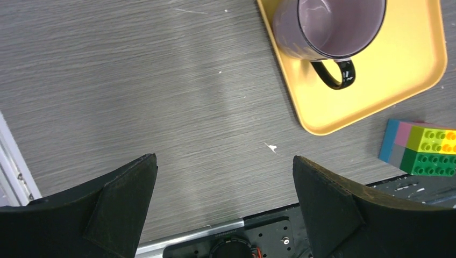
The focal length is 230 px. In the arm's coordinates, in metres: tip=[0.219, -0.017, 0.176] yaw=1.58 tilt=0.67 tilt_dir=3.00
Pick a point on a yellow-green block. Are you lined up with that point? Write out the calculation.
Yellow-green block: at (426, 138)
Where the gripper would land, going straight down: (211, 117)
Offset right in the picture: about 0.271 m
Offset up in the picture: about -0.021 m
Picture right, in the arm's axes = (cos(yaw), sin(yaw)) = (cos(1.58), sin(1.58)) = (-0.009, 1.000)
Picture up, in the arm's axes = (-sin(yaw), cos(yaw)) = (-1.000, -0.009)
Move = offset right * picture right + offset up * picture up = 0.271 * (-0.009, 1.000) + (-0.021) * (-1.000, -0.009) = (0.019, 0.271) m
Target = tip + move = (0.219, -0.017) + (0.019, 0.271) = (0.238, 0.254) m
Distance to move = sqrt(0.019^2 + 0.271^2) = 0.272 m
Lined up (within 0.02 m)? 0.272 >= 0.02, so no
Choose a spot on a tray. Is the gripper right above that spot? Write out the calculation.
Tray: at (401, 63)
Where the gripper would land, going straight down: (211, 117)
Offset right in the picture: about 0.267 m
Offset up in the picture: about 0.074 m
Picture right, in the arm's axes = (cos(yaw), sin(yaw)) = (cos(1.58), sin(1.58)) = (-0.009, 1.000)
Picture up, in the arm's axes = (-sin(yaw), cos(yaw)) = (-1.000, -0.009)
Move = offset right * picture right + offset up * picture up = 0.267 * (-0.009, 1.000) + 0.074 * (-1.000, -0.009) = (-0.076, 0.266) m
Target = tip + move = (0.219, -0.017) + (-0.076, 0.266) = (0.143, 0.249) m
Distance to move = sqrt((-0.076)^2 + 0.266^2) = 0.277 m
Lined up (within 0.02 m)? 0.277 >= 0.02, so no
